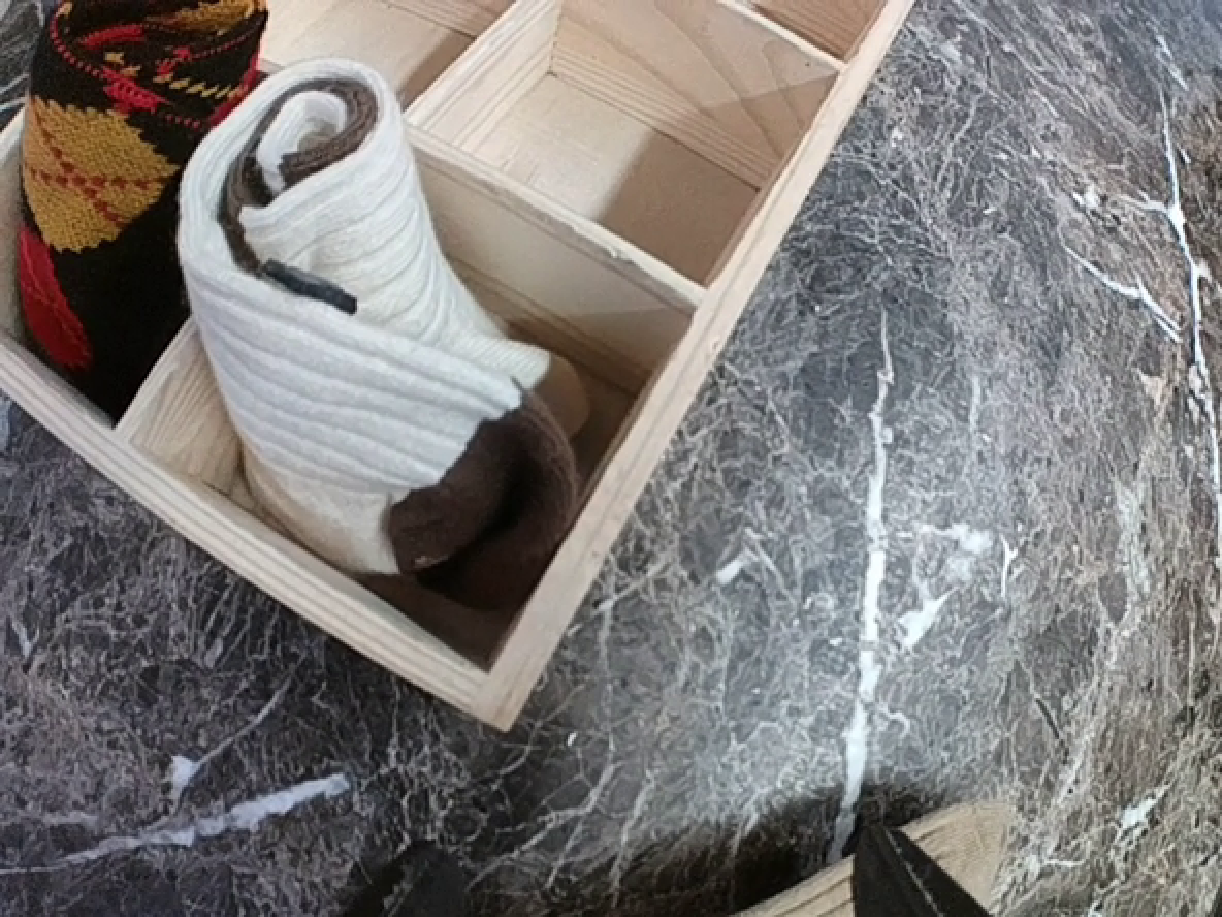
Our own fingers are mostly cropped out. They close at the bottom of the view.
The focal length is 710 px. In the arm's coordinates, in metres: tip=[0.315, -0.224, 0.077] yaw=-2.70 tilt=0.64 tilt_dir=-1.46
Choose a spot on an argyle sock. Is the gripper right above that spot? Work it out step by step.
Argyle sock: at (135, 77)
Going straight down, the gripper lands at: (593, 785)
Offset right in the image: about -0.088 m
Offset up in the image: about 0.117 m
Image right, in the arm's axes = (cos(yaw), sin(yaw)) = (cos(-2.70), sin(-2.70)) = (-0.904, -0.427)
Image up, in the arm's axes = (-sin(yaw), cos(yaw)) = (0.427, -0.904)
Move = offset right * image right + offset up * image up = -0.088 * (-0.904, -0.427) + 0.117 * (0.427, -0.904) = (0.130, -0.068) m
Goal = tip + move = (0.315, -0.224) + (0.130, -0.068) = (0.445, -0.292) m
Length of the move = sqrt(0.130^2 + (-0.068)^2) = 0.147 m
Lined up (within 0.02 m)? 0.147 >= 0.02, so no
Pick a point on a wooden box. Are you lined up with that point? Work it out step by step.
Wooden box: at (622, 153)
Going straight down, the gripper lands at: (593, 785)
Offset right in the image: about 0.006 m
Offset up in the image: about 0.163 m
Image right, in the arm's axes = (cos(yaw), sin(yaw)) = (cos(-2.70), sin(-2.70)) = (-0.904, -0.427)
Image up, in the arm's axes = (-sin(yaw), cos(yaw)) = (0.427, -0.904)
Move = offset right * image right + offset up * image up = 0.006 * (-0.904, -0.427) + 0.163 * (0.427, -0.904) = (0.064, -0.150) m
Goal = tip + move = (0.315, -0.224) + (0.064, -0.150) = (0.379, -0.374) m
Length of the move = sqrt(0.064^2 + (-0.150)^2) = 0.163 m
Lined up (within 0.02 m)? 0.163 >= 0.02, so no
